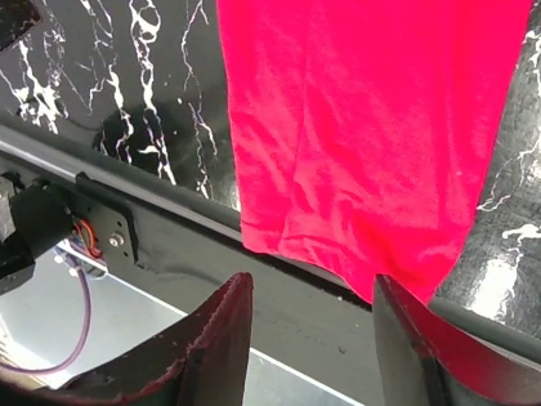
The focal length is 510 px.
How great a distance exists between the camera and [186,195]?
43.8 cm

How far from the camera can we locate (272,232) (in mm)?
380

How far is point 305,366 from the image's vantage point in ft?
1.535

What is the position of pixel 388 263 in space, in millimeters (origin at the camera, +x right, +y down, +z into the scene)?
(78, 40, 326)

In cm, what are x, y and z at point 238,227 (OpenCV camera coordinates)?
(-2.6, 2.1, 42.4)

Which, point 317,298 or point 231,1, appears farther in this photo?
point 317,298

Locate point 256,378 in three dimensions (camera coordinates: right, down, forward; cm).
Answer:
(-1.4, 18.5, 53.1)

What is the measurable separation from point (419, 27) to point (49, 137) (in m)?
0.381

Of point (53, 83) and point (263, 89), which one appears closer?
point (263, 89)

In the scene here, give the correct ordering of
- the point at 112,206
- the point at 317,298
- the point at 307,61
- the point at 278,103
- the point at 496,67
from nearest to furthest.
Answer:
1. the point at 496,67
2. the point at 307,61
3. the point at 278,103
4. the point at 317,298
5. the point at 112,206

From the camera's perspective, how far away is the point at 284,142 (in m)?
0.340

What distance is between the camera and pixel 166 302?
0.540 m

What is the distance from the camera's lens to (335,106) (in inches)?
11.71

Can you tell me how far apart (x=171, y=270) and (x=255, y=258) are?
0.112m

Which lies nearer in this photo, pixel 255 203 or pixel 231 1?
pixel 231 1

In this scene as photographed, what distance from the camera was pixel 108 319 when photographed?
0.644m

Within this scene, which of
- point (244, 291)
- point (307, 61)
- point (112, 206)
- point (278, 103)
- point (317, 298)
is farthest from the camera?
point (112, 206)

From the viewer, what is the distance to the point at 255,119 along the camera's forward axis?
0.344m

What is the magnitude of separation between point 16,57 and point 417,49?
1.195 ft

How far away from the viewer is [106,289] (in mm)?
604

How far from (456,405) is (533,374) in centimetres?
2.1

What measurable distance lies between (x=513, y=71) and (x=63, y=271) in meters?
0.572

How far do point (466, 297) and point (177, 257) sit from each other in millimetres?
271
